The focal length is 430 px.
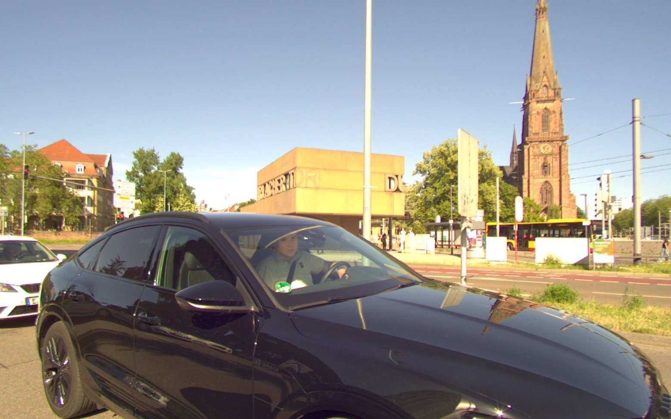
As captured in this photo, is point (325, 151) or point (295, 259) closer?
point (295, 259)

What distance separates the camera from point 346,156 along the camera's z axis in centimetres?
3293

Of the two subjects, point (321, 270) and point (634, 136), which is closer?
point (321, 270)

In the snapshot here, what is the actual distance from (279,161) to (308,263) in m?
32.3

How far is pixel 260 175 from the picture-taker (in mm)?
41359

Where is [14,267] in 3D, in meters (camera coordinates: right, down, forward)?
(-5.30, 0.93, 6.71)

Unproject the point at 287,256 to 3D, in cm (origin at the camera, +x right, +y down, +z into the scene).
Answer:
(-38, 35, 333)

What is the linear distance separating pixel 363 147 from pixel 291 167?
2262 centimetres

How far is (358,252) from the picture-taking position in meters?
3.32

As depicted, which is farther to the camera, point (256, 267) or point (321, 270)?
point (321, 270)

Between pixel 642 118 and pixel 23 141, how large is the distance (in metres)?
55.3

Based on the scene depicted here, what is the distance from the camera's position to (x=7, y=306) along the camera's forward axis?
6.03m

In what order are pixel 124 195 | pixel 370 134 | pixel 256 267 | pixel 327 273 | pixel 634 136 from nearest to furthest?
1. pixel 256 267
2. pixel 327 273
3. pixel 370 134
4. pixel 634 136
5. pixel 124 195

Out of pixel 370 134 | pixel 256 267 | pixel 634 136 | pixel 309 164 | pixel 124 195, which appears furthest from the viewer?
pixel 124 195

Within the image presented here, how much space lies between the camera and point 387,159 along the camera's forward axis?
112ft

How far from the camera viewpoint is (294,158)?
3167cm

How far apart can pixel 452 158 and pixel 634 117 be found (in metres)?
61.5

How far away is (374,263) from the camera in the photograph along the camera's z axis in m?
3.16

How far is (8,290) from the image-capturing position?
6256 mm

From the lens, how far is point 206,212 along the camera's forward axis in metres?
2.93

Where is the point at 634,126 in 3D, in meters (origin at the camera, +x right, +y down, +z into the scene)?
(12.68, -3.43, 19.50)

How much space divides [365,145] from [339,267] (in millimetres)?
6605

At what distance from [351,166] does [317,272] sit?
29675 mm
